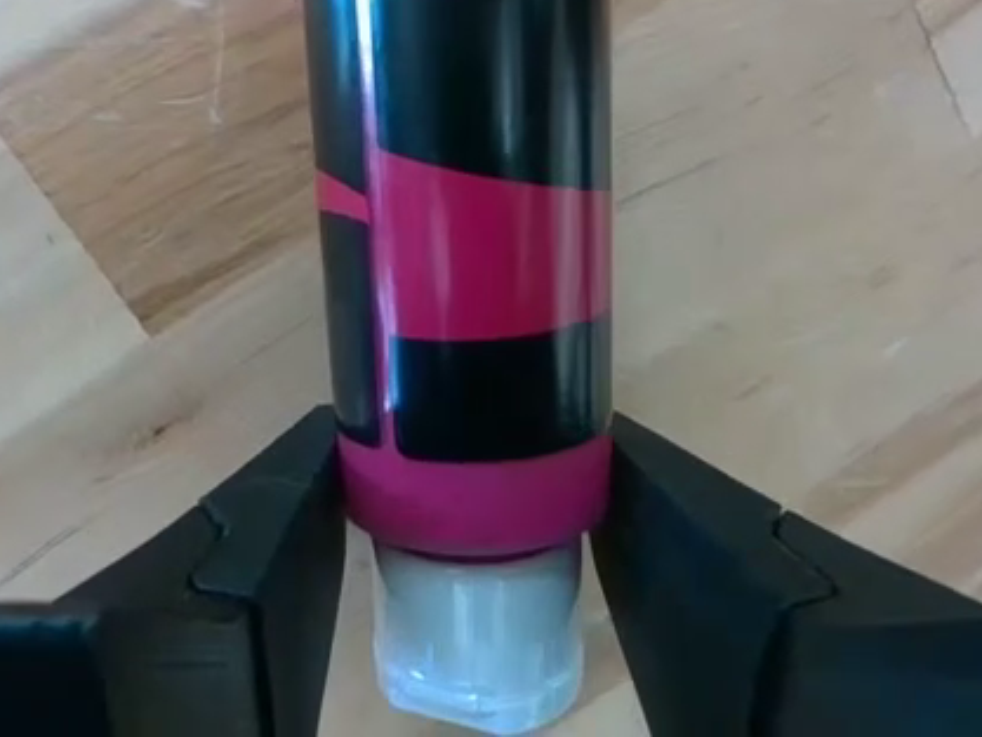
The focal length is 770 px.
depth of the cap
8.4 cm
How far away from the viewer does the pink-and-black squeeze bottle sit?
7.4 cm
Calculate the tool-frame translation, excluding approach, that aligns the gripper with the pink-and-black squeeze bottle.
Left by 0.4 cm, then up by 3.9 cm
